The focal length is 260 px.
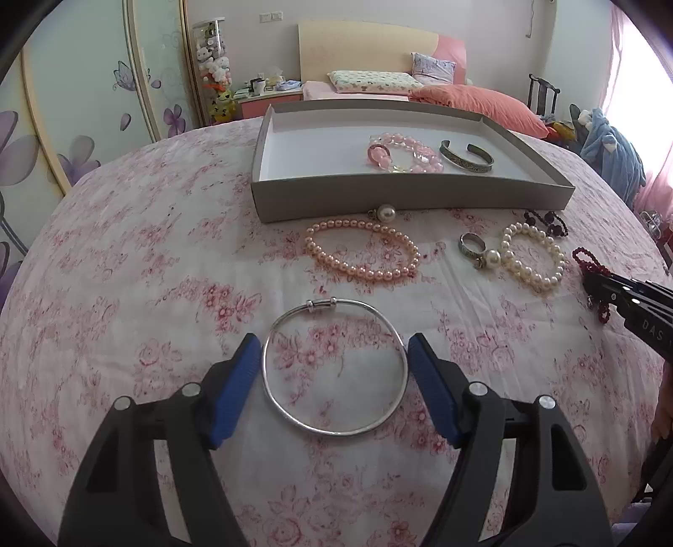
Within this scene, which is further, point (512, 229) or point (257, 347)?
point (512, 229)

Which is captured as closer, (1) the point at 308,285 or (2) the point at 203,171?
(1) the point at 308,285

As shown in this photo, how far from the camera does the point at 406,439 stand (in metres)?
0.095

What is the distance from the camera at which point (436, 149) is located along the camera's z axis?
0.262m

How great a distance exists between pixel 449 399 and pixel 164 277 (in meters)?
0.176

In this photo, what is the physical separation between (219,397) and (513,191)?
0.246 m

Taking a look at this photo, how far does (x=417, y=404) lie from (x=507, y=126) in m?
1.432

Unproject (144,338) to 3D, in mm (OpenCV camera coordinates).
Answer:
(-114, 38, 120)

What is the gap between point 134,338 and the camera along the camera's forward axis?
0.119 metres

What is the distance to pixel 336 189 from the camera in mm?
163

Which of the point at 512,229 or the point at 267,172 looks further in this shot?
the point at 267,172

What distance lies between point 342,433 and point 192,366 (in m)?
0.082

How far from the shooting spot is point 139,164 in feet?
0.899

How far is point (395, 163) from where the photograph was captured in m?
0.232

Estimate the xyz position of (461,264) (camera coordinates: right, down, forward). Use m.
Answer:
(0.083, -0.007, 0.157)

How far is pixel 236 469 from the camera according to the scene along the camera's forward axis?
0.277 feet

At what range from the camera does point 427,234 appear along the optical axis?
17.3 cm

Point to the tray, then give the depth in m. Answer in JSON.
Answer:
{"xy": [269, 203], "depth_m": 0.163}
